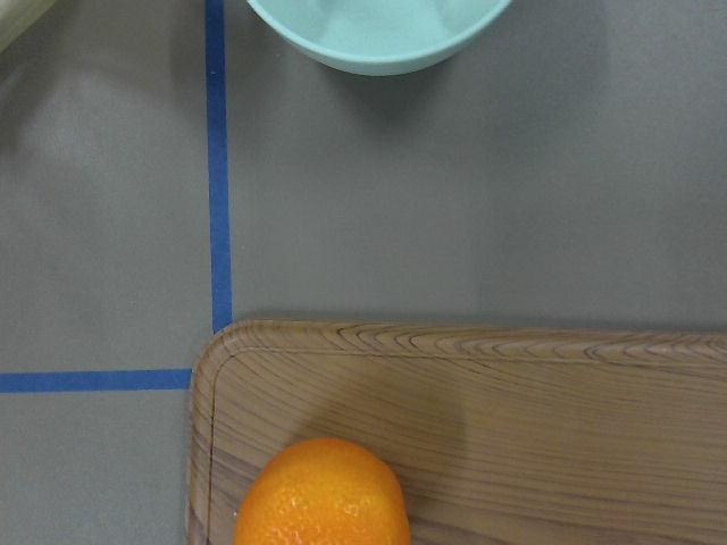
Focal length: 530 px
Input: What's the distance to point (325, 370) from the camera position (centimeters)?
Output: 24.8
Input: Check whether the distance from the camera to point (131, 210) is below 40 cm.
Output: yes
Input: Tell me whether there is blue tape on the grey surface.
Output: Yes, there is.
Input: farther from camera: the orange @ (320, 494) than point (461, 384)?
Output: no
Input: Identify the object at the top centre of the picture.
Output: It is a pale mint-green bowl, partly cut off by the top edge.
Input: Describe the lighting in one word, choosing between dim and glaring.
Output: Dim
